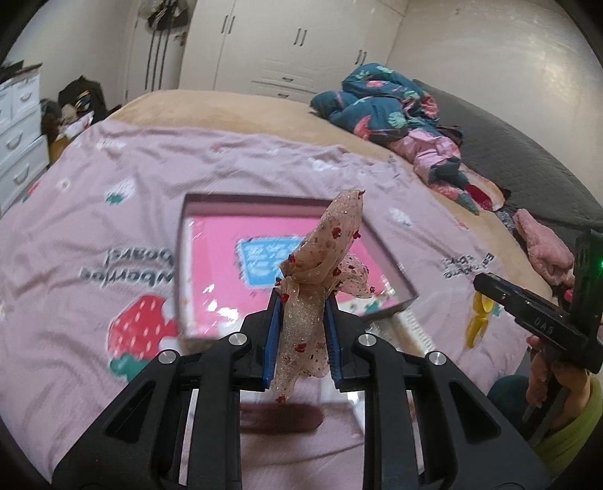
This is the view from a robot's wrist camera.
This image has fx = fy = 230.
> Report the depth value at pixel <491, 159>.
Around 1159mm
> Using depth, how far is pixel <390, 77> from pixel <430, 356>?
Around 1586mm
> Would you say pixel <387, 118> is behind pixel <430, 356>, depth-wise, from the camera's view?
Yes
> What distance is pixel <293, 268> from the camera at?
Around 116mm
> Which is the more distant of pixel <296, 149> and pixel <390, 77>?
Pixel <390, 77>
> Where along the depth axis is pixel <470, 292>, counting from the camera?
Around 375mm
